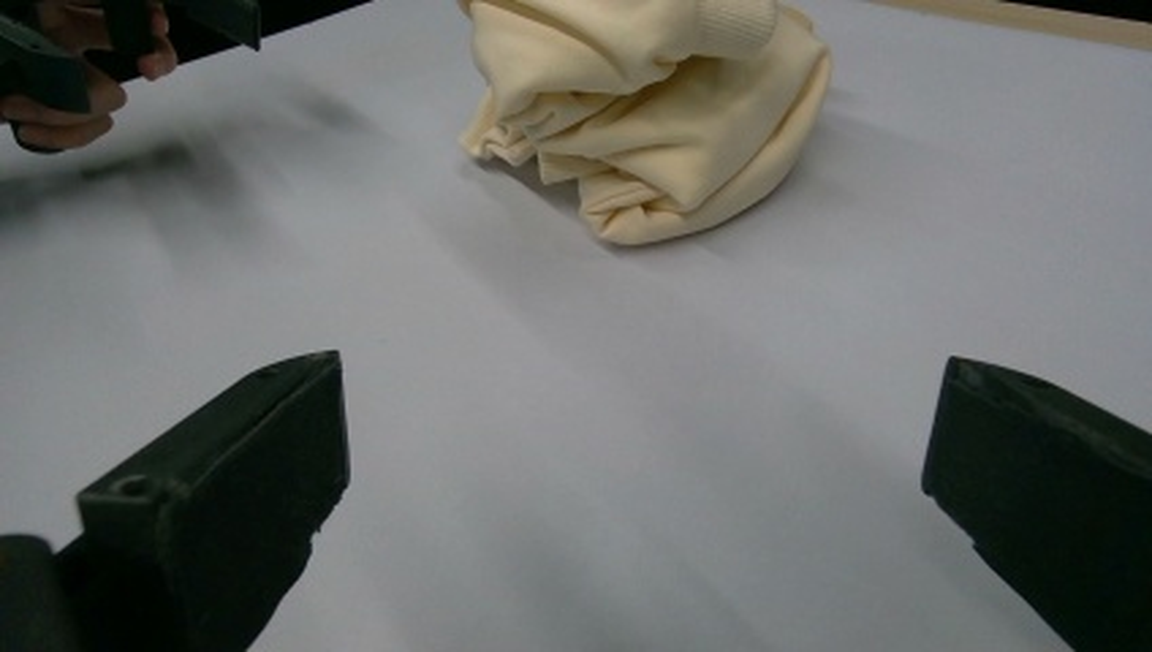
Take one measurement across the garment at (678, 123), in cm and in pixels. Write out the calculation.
True size ~ 15.5 cm
Edge pixels: (474, 123), (813, 123)
Apparent size = 813 - 474 = 339 px
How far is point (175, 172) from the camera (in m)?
0.342
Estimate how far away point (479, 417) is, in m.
0.185
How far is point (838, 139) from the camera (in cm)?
27.0
